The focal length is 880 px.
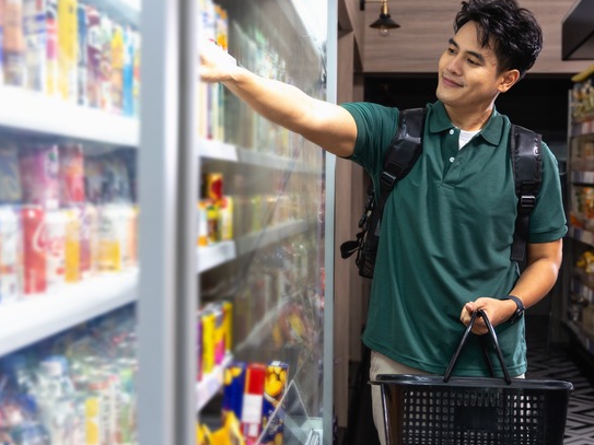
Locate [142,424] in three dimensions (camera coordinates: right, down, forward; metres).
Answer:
(-0.18, 0.23, 1.02)

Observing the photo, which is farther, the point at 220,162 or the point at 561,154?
the point at 561,154

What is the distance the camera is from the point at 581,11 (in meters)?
5.79

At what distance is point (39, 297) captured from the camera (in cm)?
123

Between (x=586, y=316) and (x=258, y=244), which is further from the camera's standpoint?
(x=586, y=316)

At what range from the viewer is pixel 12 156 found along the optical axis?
1.29 metres

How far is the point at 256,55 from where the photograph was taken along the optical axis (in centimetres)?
195

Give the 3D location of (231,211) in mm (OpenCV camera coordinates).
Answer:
(-118, -20, 1582)

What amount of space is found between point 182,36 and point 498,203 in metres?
1.40

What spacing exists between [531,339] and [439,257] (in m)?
6.38

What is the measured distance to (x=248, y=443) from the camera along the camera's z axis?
173 cm

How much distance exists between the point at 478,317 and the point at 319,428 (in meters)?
1.15

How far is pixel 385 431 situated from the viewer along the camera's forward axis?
2011 millimetres

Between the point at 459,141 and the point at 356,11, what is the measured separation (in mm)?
3392

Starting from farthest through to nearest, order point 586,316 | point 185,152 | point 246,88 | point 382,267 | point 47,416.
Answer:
point 586,316 > point 382,267 > point 246,88 > point 47,416 > point 185,152

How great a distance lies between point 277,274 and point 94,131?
2.85 ft

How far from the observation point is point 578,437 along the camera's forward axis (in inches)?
188

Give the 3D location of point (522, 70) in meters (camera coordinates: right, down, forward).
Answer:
(0.62, -0.42, 2.38)

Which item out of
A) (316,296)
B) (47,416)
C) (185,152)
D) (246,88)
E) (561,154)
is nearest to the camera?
(185,152)

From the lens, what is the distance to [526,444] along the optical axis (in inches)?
77.3

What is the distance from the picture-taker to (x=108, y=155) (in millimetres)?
1504

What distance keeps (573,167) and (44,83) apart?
6766 millimetres

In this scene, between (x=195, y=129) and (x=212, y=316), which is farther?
(x=212, y=316)
